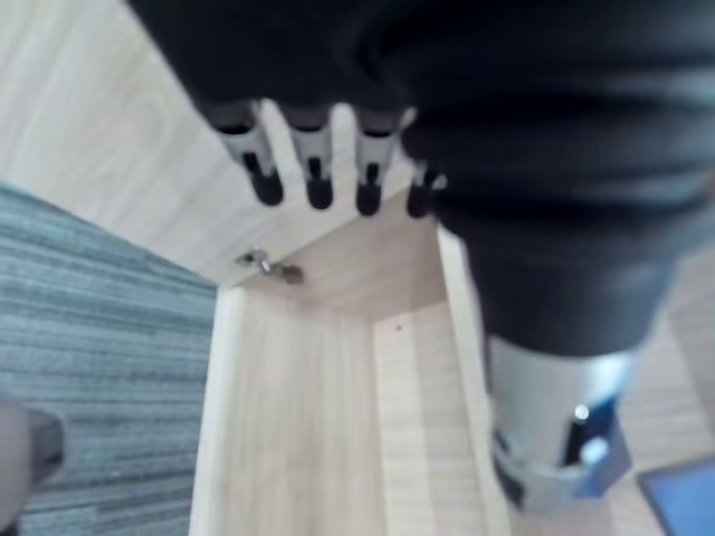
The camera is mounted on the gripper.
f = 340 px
How much depth separates the hinge near (267, 265) from the open wooden cabinet near (303, 423)?
Answer: ~0.085 meters.
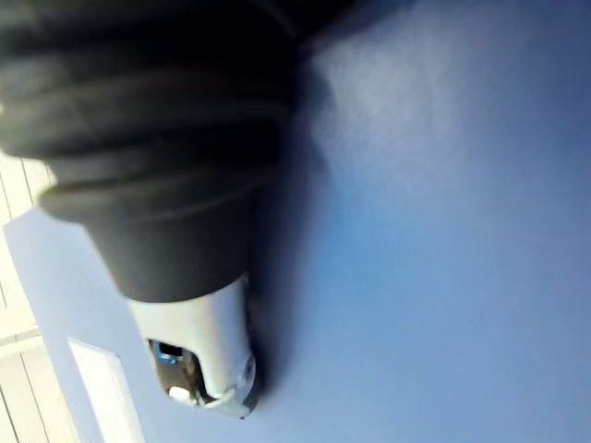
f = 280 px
How much depth separates the spot at (70, 43) from the spot at (344, 392)?
Answer: ~0.044 meters.
